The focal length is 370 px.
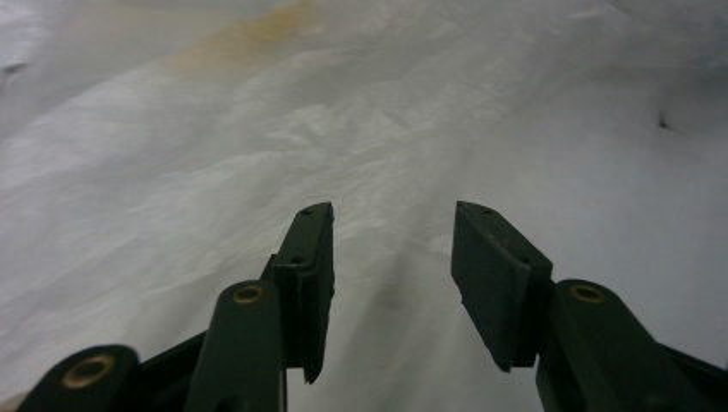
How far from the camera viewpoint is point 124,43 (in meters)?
0.227

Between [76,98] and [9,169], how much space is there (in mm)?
50

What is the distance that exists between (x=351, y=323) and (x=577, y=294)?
0.085m

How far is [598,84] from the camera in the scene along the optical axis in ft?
0.562

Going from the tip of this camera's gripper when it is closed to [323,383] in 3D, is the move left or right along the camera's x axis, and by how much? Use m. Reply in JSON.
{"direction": "left", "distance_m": 0.023}

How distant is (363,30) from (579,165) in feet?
0.433

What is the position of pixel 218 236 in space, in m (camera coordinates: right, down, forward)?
(-0.062, 0.013, 0.160)

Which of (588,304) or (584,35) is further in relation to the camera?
(584,35)

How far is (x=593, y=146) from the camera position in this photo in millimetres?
157

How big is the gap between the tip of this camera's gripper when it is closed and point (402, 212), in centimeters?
4.1

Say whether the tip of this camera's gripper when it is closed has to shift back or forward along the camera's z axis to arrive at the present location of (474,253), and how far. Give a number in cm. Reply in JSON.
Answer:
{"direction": "back", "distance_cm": 2.4}

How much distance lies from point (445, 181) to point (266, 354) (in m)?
0.118

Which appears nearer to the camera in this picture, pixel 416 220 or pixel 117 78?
pixel 416 220

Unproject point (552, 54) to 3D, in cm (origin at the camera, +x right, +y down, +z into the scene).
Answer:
(9.3, -7.5, 18.3)

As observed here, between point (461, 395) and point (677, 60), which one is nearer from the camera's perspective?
point (461, 395)

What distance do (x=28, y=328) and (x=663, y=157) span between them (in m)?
0.268

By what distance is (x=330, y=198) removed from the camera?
0.529ft

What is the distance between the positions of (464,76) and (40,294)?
0.701 feet

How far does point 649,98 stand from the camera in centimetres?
16.4

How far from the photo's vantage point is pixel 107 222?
0.169m

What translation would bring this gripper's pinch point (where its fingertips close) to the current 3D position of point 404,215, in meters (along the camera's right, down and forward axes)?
(0.007, -0.004, 0.040)

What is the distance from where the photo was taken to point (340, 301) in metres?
0.140

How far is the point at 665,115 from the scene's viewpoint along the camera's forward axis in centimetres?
16.0

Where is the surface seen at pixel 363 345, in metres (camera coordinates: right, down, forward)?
(0.000, 0.050, 0.132)

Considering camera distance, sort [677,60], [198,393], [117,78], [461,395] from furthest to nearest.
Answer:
[117,78] → [677,60] → [461,395] → [198,393]

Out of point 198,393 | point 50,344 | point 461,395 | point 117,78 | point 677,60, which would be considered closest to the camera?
point 198,393

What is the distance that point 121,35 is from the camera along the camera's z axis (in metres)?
0.232
